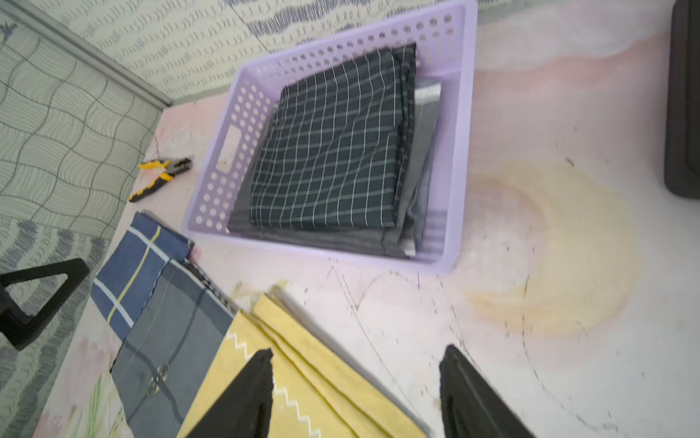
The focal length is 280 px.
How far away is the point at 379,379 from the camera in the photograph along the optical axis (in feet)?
0.934

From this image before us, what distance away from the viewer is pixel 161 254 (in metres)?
0.491

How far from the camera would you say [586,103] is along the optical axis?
26.5 centimetres

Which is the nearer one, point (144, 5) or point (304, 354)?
point (304, 354)

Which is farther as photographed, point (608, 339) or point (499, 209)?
point (499, 209)

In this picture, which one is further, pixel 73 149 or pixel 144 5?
pixel 73 149

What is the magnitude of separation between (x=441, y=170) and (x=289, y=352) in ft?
0.835

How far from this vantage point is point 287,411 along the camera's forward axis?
0.304m

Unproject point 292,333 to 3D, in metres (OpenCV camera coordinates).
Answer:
(-0.066, 0.121, 0.325)

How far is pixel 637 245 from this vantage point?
0.222 metres

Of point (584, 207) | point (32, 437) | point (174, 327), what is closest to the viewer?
point (584, 207)

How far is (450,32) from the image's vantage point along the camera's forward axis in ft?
0.962

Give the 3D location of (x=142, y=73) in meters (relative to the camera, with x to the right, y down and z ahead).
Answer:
(-0.479, -0.313, 0.631)

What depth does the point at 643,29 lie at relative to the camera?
260 mm

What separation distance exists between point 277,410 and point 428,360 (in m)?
0.172

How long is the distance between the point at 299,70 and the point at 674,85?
0.394 meters

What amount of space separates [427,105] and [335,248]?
0.591 feet

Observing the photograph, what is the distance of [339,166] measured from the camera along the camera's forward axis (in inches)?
12.74

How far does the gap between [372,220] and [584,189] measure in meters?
0.194

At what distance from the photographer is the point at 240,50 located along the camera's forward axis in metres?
0.511

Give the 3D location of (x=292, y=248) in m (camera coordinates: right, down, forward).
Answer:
(-0.055, 0.026, 0.272)

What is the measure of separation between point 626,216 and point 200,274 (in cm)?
51.7

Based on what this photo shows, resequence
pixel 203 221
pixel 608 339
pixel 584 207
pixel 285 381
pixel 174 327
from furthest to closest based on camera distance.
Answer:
pixel 174 327
pixel 203 221
pixel 285 381
pixel 584 207
pixel 608 339
